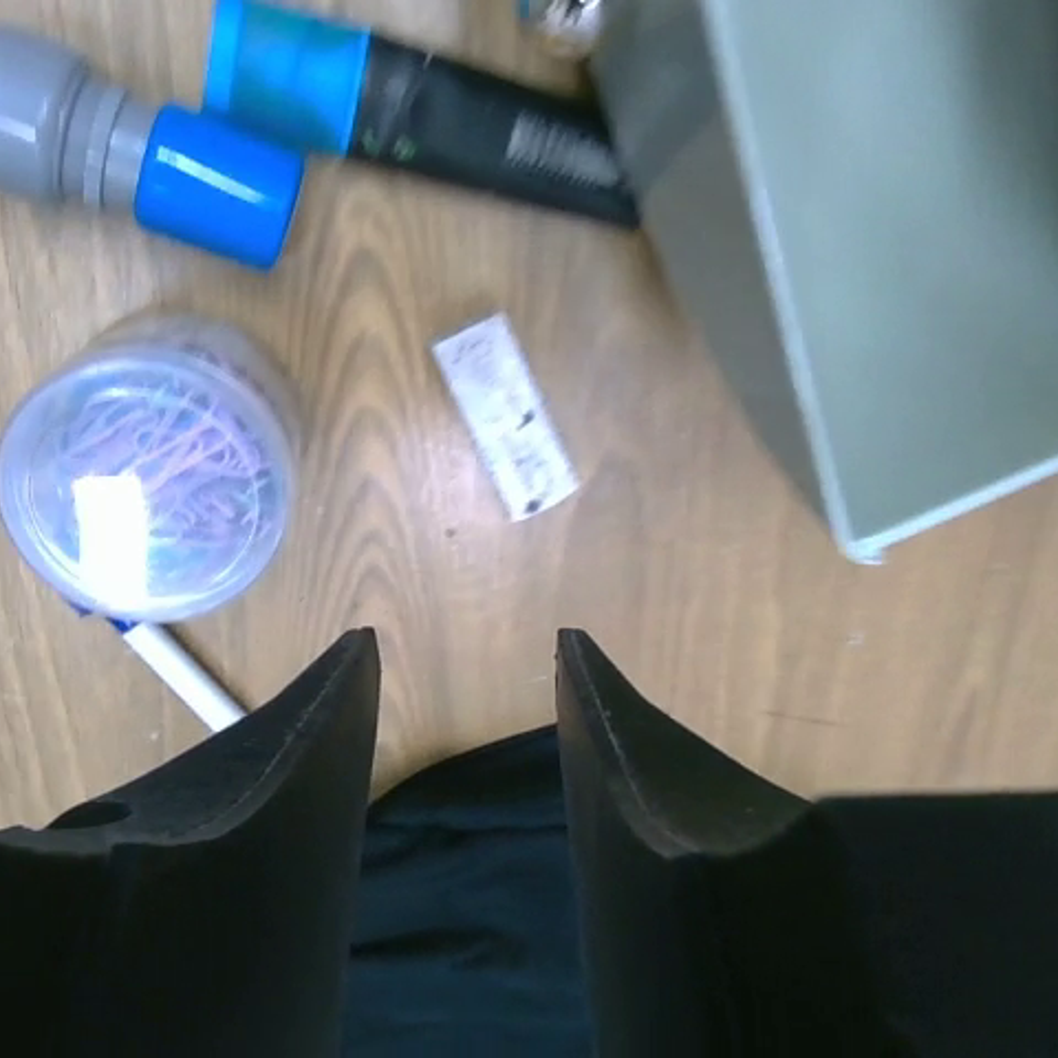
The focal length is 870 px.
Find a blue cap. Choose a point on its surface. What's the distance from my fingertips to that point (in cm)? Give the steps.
Where the fingertips would meet: pixel (464, 648), depth ≈ 14.9 cm
Blue cap: pixel (285, 71), depth ≈ 18.3 cm
Forward = object depth − fingertip depth = 18.3 − 14.9 = 3.4 cm
Right of the fingertips ≈ -4.0 cm
Down from the fingertips ≈ -11.8 cm
Straight-line distance = √(forward² + right² + down²) = √(3.4² + (-4.0)² + (-11.8)²) = 12.9 cm
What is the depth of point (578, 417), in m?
0.242
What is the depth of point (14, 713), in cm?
25.1
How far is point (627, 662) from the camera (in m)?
0.278
